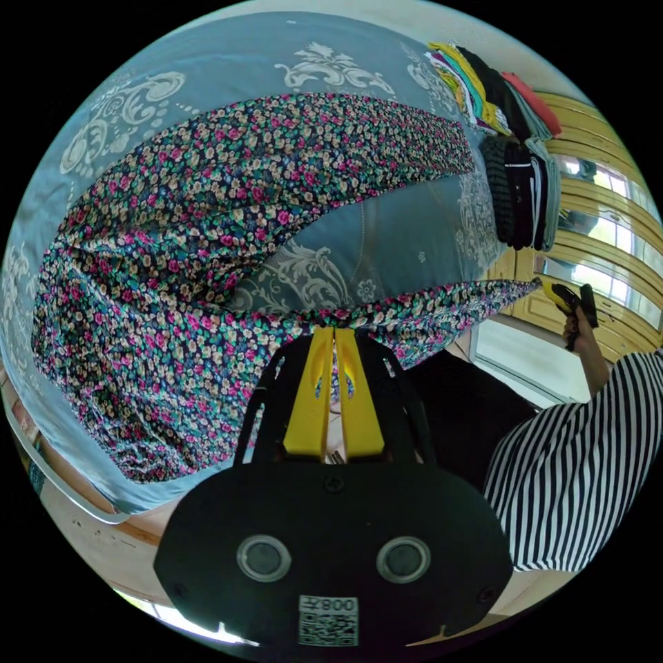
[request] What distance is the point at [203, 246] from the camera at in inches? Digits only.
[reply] 10.5
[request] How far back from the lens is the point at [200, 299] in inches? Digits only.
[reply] 11.7
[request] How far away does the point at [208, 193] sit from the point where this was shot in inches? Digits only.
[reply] 9.7
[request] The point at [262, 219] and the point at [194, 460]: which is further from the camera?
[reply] point at [194, 460]
